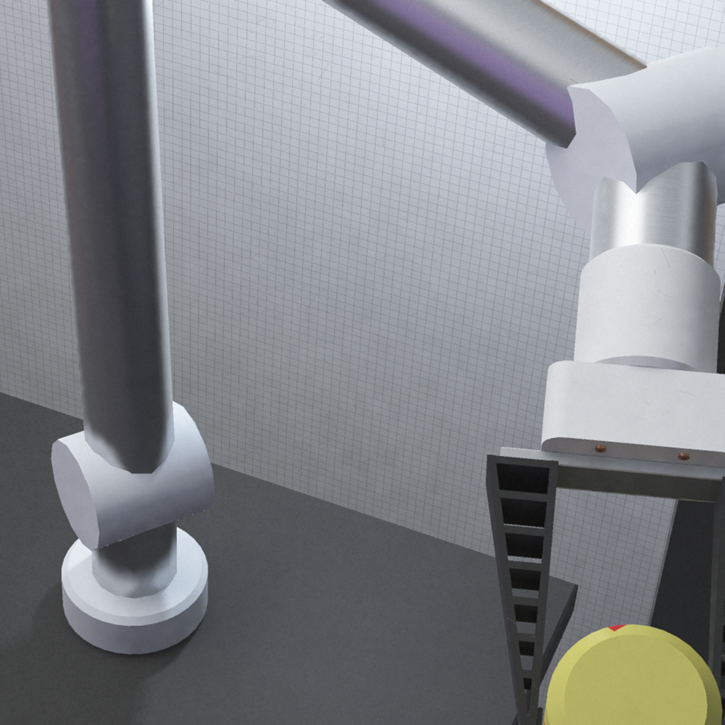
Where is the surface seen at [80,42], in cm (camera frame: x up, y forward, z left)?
(16.4, 105.0, 14.4)

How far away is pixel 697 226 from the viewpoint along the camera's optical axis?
2.916 ft

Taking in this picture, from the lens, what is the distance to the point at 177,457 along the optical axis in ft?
4.055

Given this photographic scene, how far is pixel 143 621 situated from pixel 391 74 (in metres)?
0.521

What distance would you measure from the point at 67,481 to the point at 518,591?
31.5 cm

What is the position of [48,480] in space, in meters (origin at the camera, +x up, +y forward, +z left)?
(-0.081, 1.417, 0.216)

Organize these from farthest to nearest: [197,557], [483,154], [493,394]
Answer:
1. [493,394]
2. [483,154]
3. [197,557]

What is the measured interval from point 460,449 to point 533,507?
96.8 centimetres

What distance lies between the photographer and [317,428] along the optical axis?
1.869 meters

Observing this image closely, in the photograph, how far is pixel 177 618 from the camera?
50.92 inches

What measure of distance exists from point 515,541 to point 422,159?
2.708 ft

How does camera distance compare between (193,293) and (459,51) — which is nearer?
(459,51)

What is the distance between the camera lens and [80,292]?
115.4 centimetres

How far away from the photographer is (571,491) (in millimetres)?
1794

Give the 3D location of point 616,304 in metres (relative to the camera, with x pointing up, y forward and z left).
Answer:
(0.025, 0.866, -0.107)

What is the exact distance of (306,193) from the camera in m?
1.703

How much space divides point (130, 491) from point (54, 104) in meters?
0.619

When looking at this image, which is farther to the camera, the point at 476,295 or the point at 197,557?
the point at 476,295

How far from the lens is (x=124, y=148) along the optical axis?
109.0cm

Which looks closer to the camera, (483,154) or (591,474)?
(591,474)

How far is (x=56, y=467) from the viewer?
49.74 inches

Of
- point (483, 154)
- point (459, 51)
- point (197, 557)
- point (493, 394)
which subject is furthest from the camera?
point (493, 394)

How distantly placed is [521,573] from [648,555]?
99.3 cm
